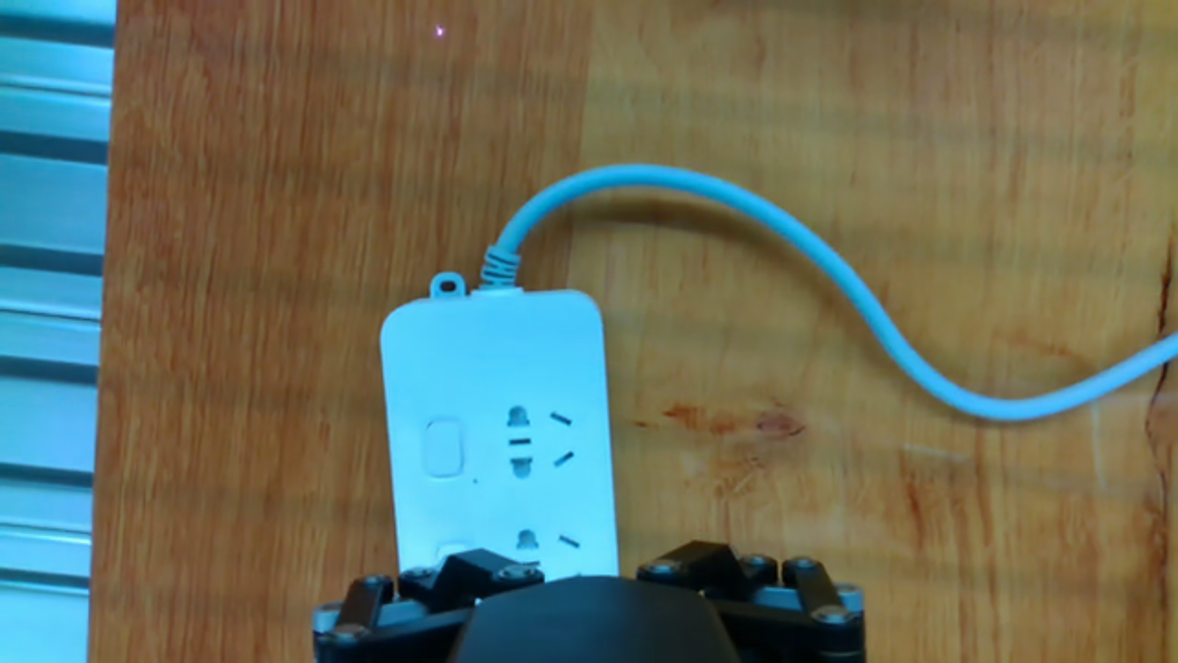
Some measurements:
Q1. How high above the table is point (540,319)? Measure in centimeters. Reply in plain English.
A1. Its height is 2.7 centimetres.

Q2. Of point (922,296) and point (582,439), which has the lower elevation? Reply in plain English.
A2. It's point (922,296).

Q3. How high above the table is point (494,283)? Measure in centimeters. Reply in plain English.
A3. Its height is 1.7 centimetres.

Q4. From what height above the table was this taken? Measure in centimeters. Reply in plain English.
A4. It's 30.2 centimetres up.

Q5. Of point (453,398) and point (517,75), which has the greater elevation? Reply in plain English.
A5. Point (453,398) is higher.

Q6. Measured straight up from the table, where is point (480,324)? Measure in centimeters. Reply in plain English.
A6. It's 2.8 centimetres up.

